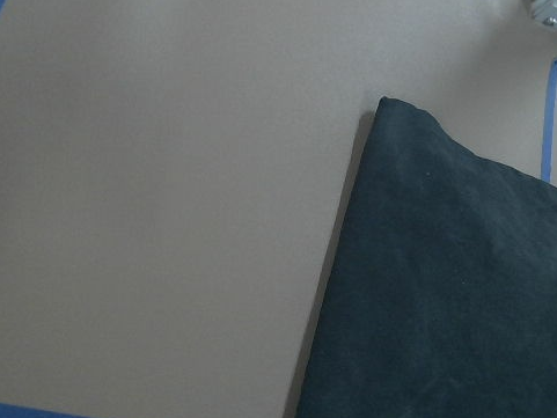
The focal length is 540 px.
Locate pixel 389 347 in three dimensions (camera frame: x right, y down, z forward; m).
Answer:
(0.070, 0.087, 0.334)

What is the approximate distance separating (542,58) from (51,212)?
1.314 ft

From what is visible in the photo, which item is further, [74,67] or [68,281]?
[74,67]

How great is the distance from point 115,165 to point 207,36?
0.105 meters

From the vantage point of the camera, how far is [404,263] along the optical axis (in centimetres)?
35.1

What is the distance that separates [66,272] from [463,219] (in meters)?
0.257

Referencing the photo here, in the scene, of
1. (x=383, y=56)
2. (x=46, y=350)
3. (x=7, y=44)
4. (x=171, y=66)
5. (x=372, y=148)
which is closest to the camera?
(x=46, y=350)

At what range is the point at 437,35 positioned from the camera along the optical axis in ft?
1.365

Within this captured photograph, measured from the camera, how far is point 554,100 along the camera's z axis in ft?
1.454

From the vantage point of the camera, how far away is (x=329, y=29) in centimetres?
38.3

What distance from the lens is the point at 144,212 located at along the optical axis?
312mm

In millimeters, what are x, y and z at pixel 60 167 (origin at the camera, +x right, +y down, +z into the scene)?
(-118, -23, 302)

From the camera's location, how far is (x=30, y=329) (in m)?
0.280

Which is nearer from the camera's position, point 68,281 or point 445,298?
point 68,281

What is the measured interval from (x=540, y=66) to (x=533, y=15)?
0.046m

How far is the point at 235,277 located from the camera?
32.0 centimetres

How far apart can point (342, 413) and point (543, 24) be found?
0.369 meters

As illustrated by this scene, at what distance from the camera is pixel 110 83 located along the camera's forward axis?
1.058 ft

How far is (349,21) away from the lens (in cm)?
39.1

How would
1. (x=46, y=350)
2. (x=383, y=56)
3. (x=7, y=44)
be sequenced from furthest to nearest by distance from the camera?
(x=383, y=56), (x=7, y=44), (x=46, y=350)

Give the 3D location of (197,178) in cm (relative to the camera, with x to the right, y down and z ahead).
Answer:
(-4.8, -1.8, 32.6)

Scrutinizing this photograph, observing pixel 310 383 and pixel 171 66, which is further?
pixel 171 66

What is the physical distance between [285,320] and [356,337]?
4.5cm
